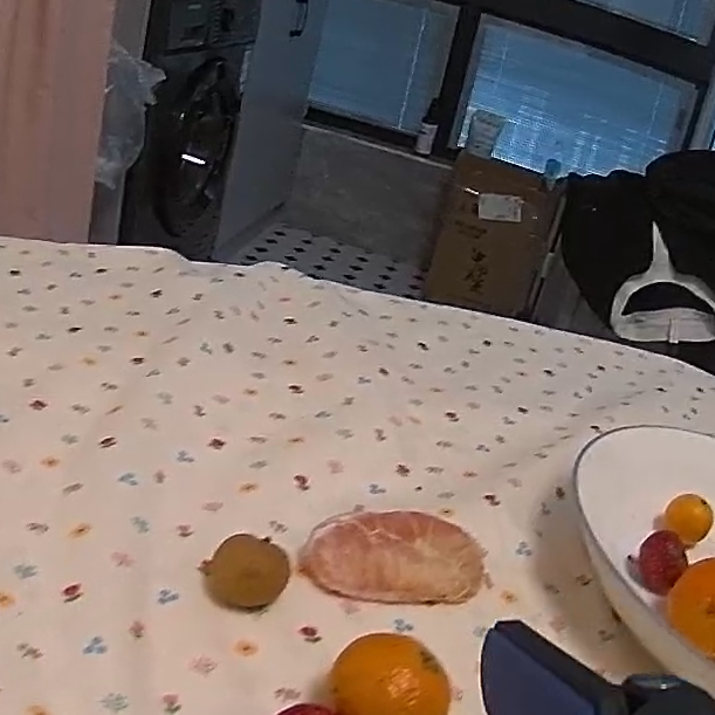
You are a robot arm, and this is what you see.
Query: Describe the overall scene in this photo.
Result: A table covered with a floral-patterned cloth holds several pieces of fruit and a white bowl. Behind it are a front-loading machine with a round door, a cardboard box and windows with blinds. Part of a dark gripper shows at the bottom edge.
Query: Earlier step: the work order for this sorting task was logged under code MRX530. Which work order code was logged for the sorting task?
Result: MRX530
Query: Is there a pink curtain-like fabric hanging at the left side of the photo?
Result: Yes, pink fabric hangs at the left side.
Query: What is the depth value of the green-brown fruit at (247, 569)?
Result: It's about 298 mm away.
Query: What's the green-brown fruit at (247, 569)'s width?
Result: Just about 28 mm.
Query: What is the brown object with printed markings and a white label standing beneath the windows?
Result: It is a cardboard box.
